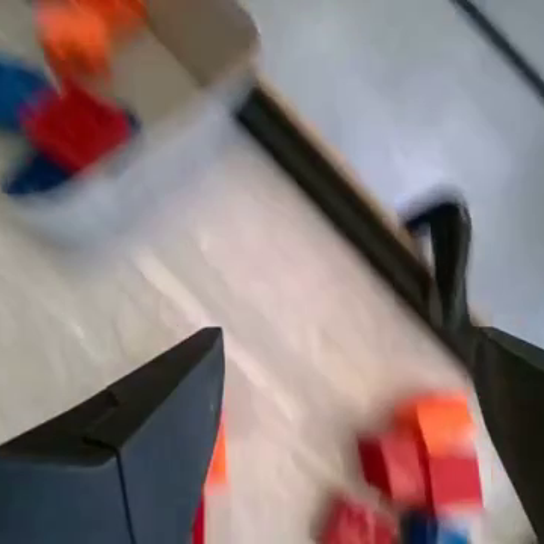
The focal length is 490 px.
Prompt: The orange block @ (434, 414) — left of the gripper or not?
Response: No

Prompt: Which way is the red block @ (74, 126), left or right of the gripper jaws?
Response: Left

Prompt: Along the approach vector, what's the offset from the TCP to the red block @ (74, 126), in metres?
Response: Roughly 0.133 m

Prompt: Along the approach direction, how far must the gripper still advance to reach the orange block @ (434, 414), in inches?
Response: Roughly 4.7 in

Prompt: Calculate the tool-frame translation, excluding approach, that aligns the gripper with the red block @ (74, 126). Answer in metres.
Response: Left: 0.111 m, up: 0.040 m

